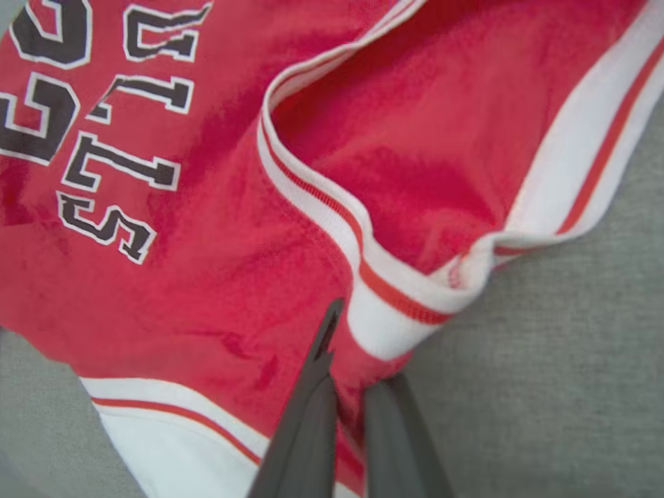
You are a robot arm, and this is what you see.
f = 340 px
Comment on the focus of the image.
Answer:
Slightly soft, with the gripper blurry
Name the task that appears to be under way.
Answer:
Gripping or folding a jersey
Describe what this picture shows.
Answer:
A dark gripper is pinching a red sports jersey with white and red striped trim and black lettering, lying on a plain grey surface.
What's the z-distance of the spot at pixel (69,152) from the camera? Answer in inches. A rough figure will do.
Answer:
6 in.
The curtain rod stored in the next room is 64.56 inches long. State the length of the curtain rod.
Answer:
64.56 inches
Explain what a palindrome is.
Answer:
A palindrome is a word or phrase that reads the same forwards and backwards.
